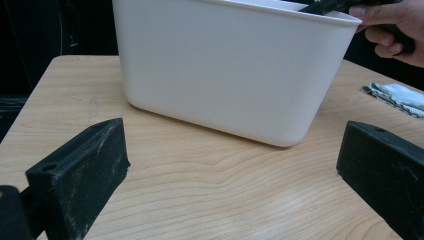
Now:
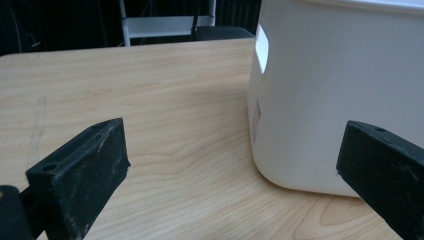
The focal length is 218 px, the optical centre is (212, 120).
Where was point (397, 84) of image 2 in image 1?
out of view
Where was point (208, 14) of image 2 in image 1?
hidden
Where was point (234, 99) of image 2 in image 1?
hidden
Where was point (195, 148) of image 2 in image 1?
[234, 161]
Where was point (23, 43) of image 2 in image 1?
[64, 43]
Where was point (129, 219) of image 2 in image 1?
[177, 221]
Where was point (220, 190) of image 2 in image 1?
[260, 204]
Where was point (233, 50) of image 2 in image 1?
hidden
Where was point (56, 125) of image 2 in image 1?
hidden
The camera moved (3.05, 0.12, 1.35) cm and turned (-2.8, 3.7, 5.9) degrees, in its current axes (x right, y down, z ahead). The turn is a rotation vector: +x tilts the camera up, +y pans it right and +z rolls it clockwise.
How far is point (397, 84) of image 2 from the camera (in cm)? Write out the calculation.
Same point in image 1: out of view, so can't triangulate
Depth by eye ≈ 12.5 cm
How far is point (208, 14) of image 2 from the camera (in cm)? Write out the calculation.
Same point in image 1: hidden, so can't triangulate
Depth by eye ≈ 180.4 cm
